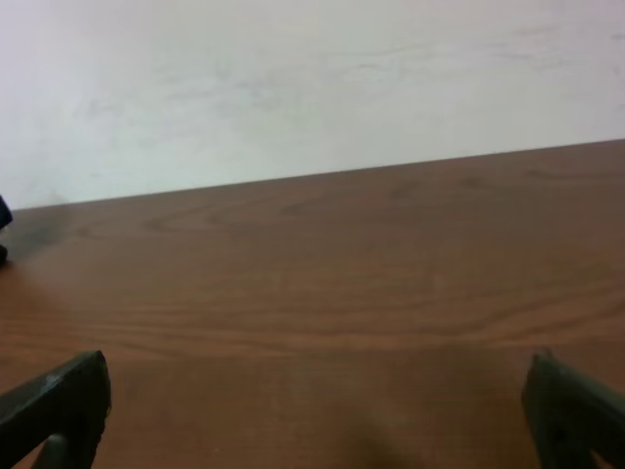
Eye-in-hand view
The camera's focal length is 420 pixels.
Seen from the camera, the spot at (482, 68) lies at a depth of 51.6 cm.
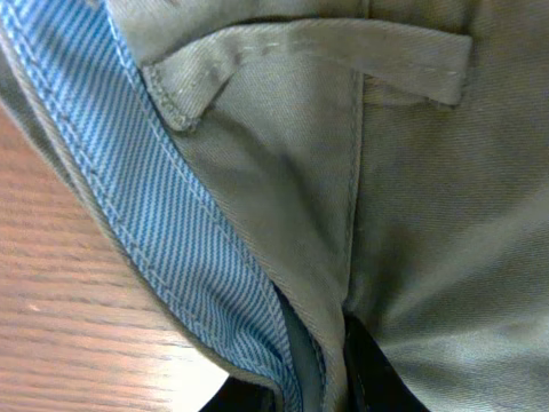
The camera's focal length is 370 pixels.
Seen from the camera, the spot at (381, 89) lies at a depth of 8.3 cm.
